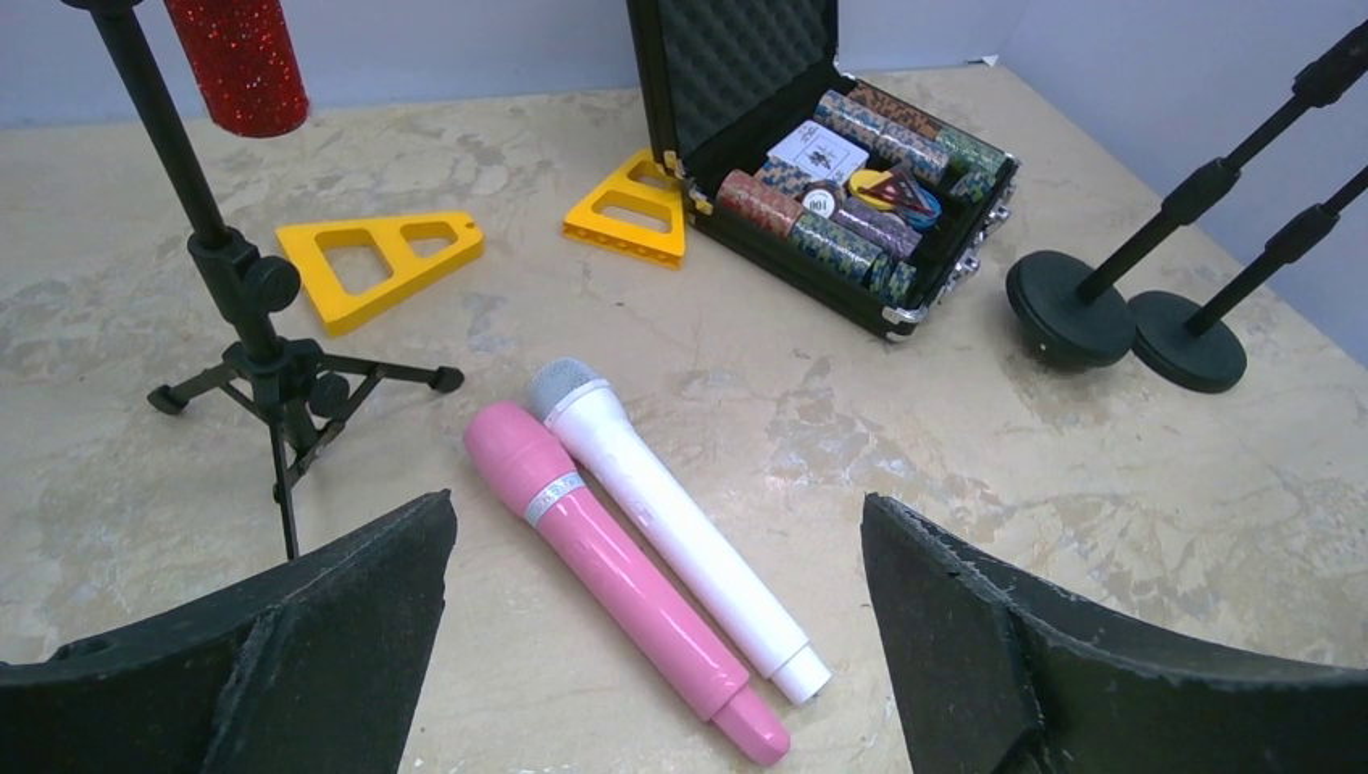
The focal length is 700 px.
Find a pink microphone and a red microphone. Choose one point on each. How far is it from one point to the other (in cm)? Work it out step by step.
Pink microphone: pixel (515, 450), depth ~ 37.0 cm
Red microphone: pixel (215, 41), depth ~ 26.2 cm
Offset in the image plane ~ 18.7 cm
Depth offset = 37.0 - 26.2 = 10.8 cm
Distance = sqrt(offset in the image plane**2 + depth offset**2) = sqrt(18.7**2 + 10.8**2) = 21.6 cm
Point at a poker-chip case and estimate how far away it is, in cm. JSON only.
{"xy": [738, 71], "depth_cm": 59.6}
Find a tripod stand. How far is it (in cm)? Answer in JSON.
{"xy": [292, 371], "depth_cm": 31.5}
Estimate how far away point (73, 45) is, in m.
0.501
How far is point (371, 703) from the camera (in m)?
0.107
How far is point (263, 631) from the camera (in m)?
0.081
